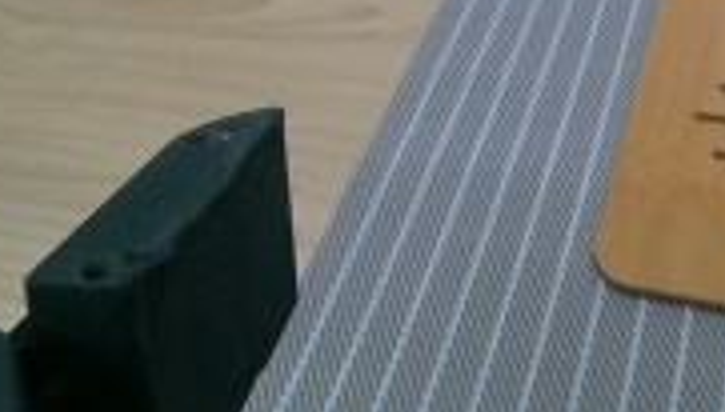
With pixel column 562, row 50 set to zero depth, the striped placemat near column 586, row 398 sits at -0.079 m.
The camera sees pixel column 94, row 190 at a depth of 0.318 m.
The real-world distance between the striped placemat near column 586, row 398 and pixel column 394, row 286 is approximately 0.066 m.
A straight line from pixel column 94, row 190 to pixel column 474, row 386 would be 0.153 m long.
